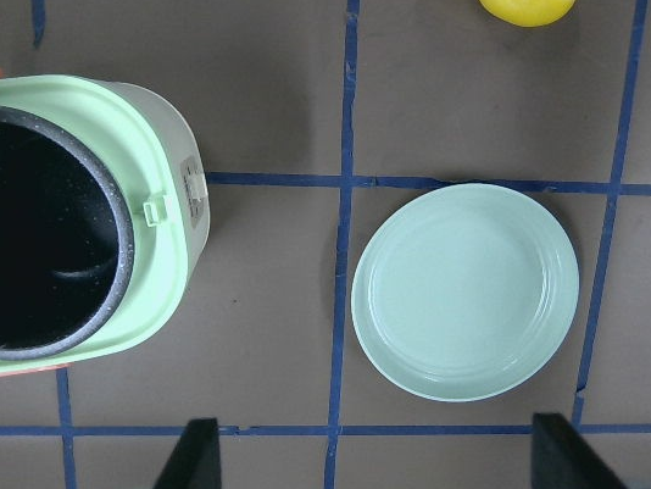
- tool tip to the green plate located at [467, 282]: 14.2 inches.
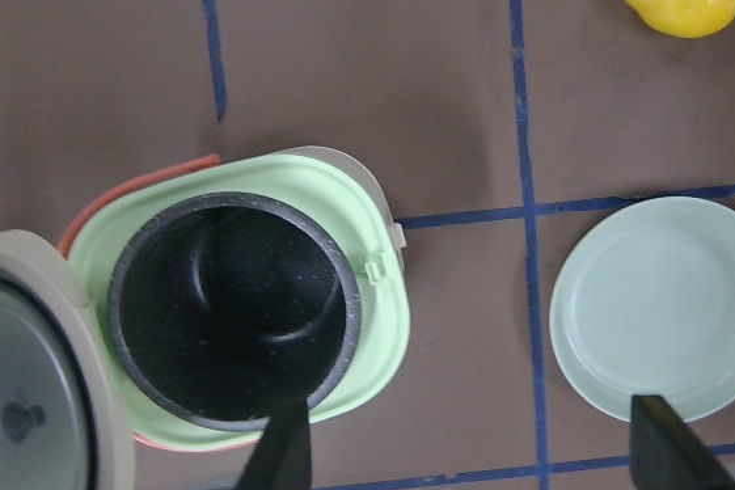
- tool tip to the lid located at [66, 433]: 9.7 inches.
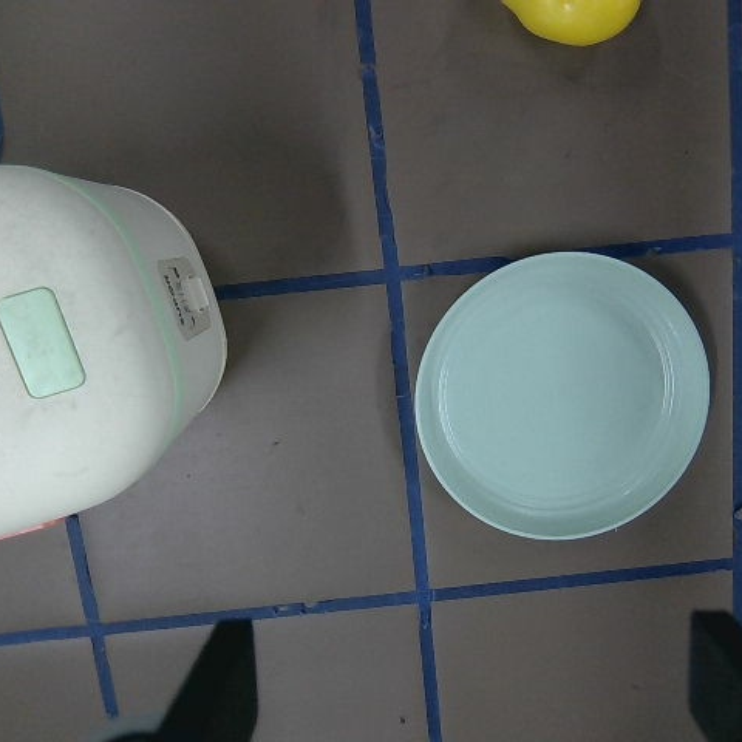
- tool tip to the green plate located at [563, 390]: 14.1 inches.
